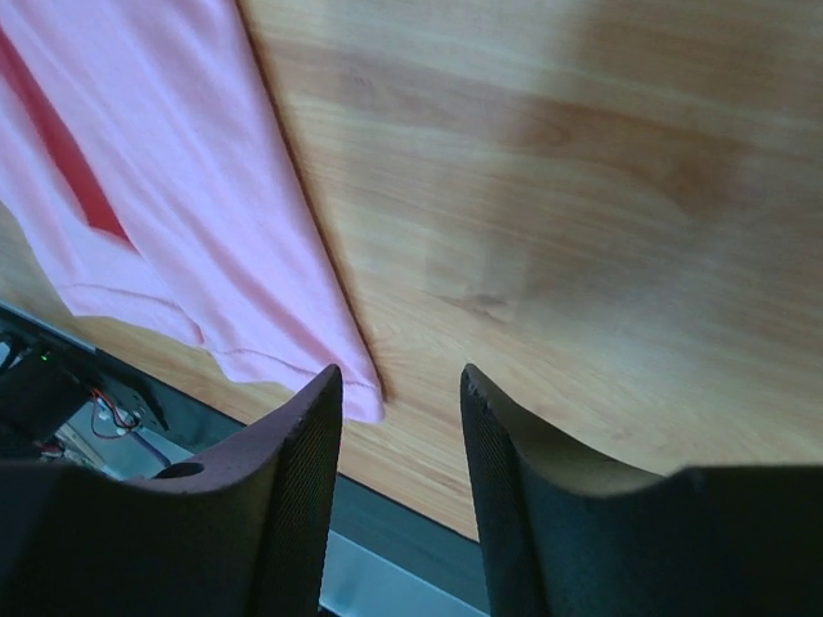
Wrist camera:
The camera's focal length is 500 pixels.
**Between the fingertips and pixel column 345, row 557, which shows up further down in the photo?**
pixel column 345, row 557

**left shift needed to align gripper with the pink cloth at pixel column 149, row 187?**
yes

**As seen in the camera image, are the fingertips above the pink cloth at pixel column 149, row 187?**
no

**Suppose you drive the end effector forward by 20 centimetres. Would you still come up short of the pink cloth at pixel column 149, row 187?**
no

